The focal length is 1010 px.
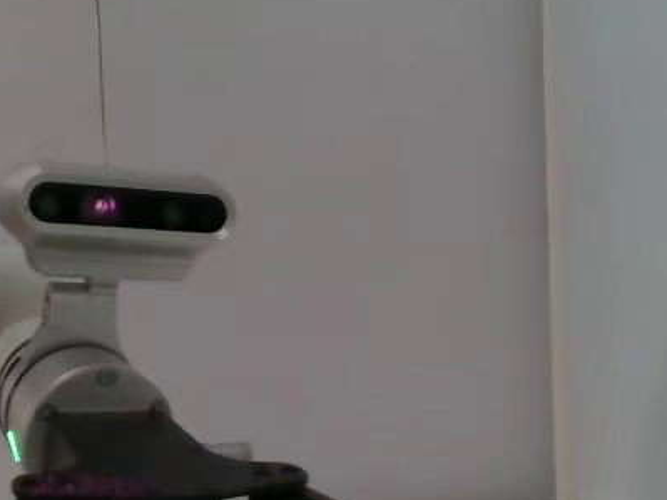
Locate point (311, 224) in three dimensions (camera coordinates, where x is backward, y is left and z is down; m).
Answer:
(-0.882, 0.019, -0.022)

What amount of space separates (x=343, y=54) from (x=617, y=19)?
0.24 m

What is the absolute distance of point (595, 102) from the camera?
93.0 cm

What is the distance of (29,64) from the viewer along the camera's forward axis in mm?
785

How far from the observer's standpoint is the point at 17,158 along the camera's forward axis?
2.626 ft

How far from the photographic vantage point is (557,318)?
100.1 centimetres

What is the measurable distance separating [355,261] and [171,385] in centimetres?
19.6

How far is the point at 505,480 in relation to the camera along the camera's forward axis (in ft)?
3.19

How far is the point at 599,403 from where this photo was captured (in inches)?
38.06

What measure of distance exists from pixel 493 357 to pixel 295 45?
1.166 feet

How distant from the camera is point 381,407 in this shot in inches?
36.20

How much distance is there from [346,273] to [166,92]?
226 millimetres

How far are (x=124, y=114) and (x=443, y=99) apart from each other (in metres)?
0.30

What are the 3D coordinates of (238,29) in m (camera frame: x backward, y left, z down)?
(-0.844, 0.080, -0.186)

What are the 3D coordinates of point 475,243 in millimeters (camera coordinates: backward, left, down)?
(-970, -134, -7)

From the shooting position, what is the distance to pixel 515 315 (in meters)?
0.99

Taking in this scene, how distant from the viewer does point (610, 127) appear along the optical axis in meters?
0.92

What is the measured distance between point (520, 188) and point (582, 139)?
0.242ft
